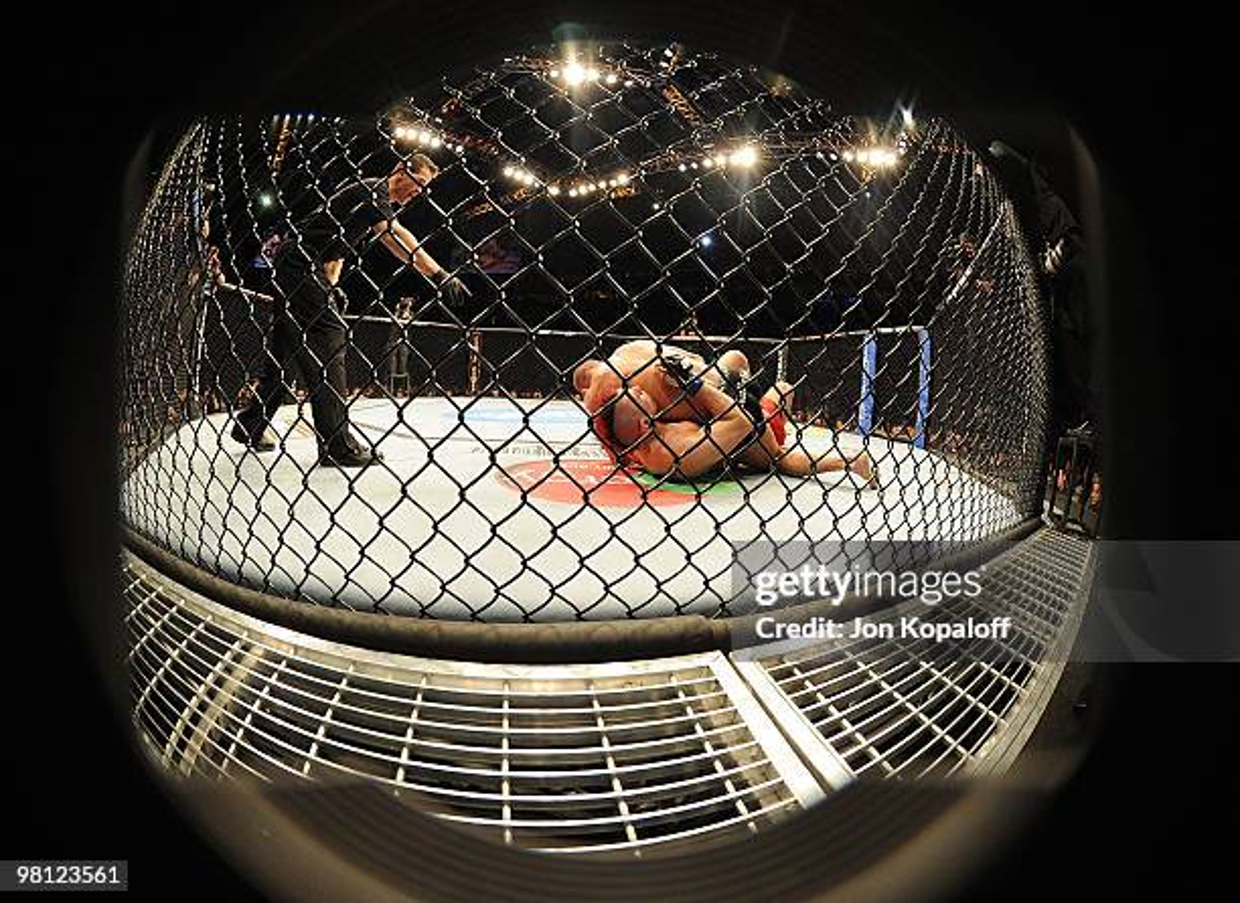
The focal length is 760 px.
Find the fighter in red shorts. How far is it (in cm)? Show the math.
Position in the image: (695, 416)
Opposite edges: (574, 379), (874, 468)
Size in pixels = √((874 - 574)² + (468 - 379)²) = 313 px
Actual size ≈ 150.0 cm
Distance = focal length · actual size / size in pixels = 760 · 150.0 / 313 = 364.2 cm
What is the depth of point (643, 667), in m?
1.884
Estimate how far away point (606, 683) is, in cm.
184.8
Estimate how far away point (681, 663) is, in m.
1.903
